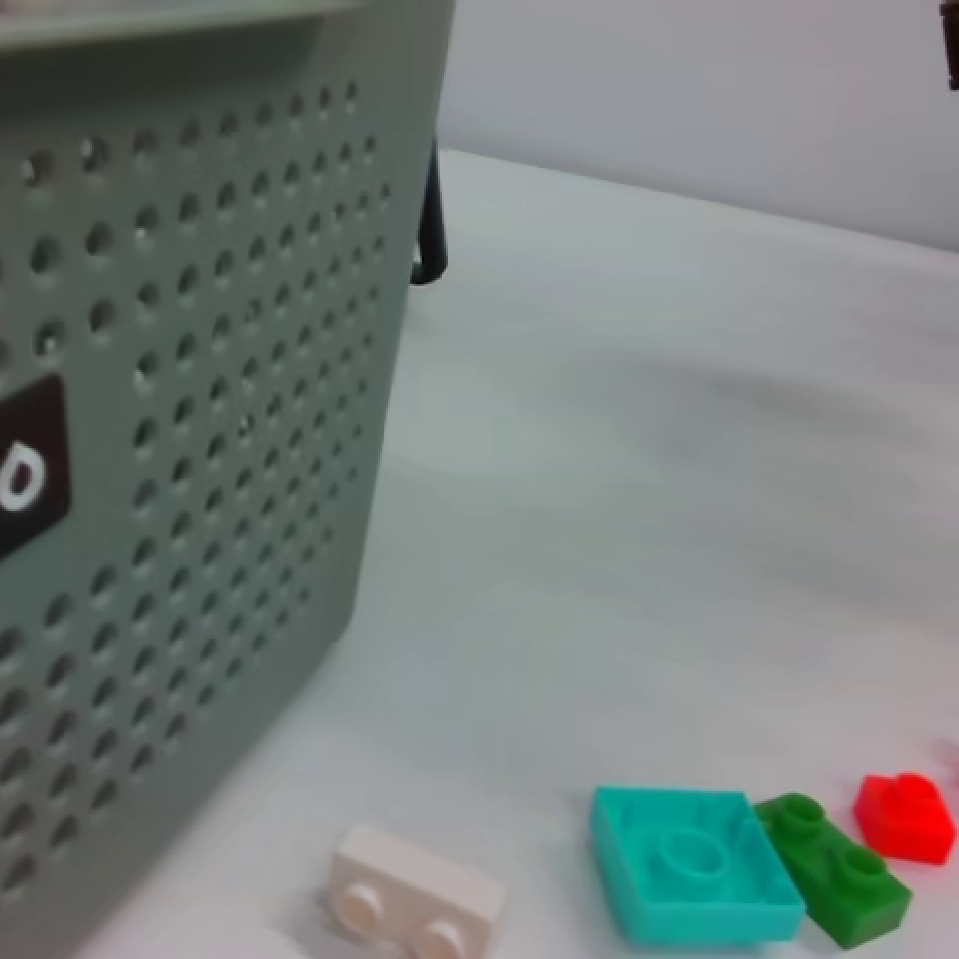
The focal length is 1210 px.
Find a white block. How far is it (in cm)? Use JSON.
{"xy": [392, 890], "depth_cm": 22.0}
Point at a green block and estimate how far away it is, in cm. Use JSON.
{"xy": [850, 890], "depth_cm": 23.7}
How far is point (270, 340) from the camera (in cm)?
20.4
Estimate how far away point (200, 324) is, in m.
0.18
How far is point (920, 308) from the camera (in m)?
0.60
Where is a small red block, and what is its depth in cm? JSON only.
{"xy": [904, 818], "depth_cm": 25.7}
